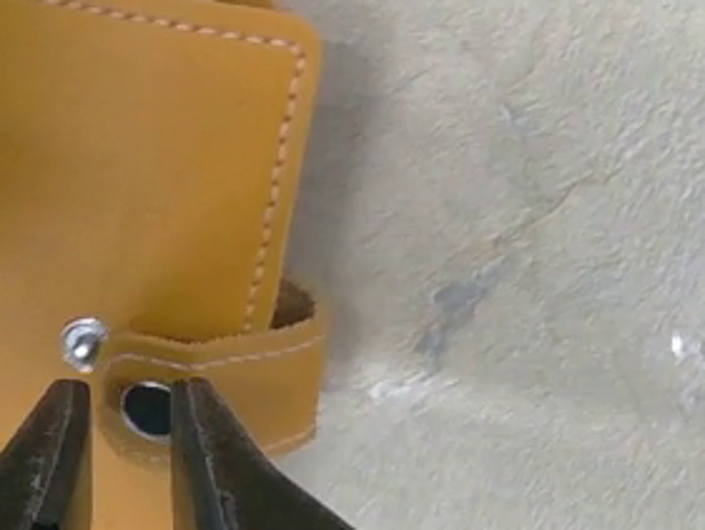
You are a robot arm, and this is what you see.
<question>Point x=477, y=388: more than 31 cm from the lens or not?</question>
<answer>Nope.</answer>
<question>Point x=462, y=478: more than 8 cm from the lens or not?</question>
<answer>Yep.</answer>
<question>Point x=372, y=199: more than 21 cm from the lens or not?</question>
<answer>Nope.</answer>
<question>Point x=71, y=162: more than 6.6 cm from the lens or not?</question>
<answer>Yep.</answer>
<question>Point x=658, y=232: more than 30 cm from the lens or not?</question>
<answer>Nope.</answer>
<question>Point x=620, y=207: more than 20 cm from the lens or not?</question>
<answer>Nope.</answer>
